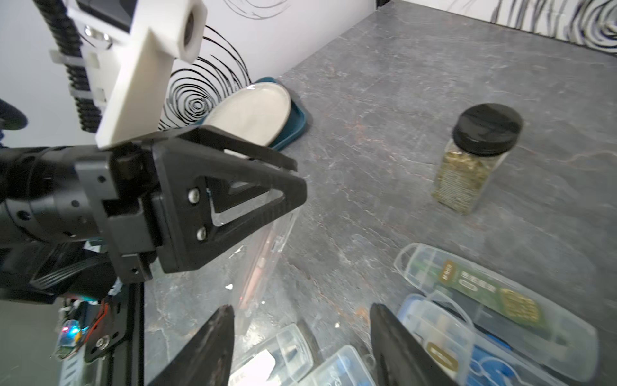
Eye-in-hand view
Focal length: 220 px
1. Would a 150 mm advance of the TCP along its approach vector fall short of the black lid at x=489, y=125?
no
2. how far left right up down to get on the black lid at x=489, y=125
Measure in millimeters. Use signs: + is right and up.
144, 57
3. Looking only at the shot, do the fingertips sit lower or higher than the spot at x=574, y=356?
higher
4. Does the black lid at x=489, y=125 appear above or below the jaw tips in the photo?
above
